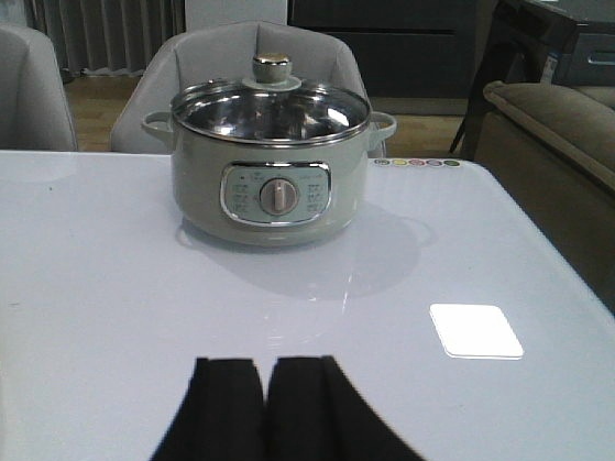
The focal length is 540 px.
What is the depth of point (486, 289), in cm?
59.4
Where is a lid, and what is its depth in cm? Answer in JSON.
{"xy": [274, 109], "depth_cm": 61.7}
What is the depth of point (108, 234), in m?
0.666
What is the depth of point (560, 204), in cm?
127.7
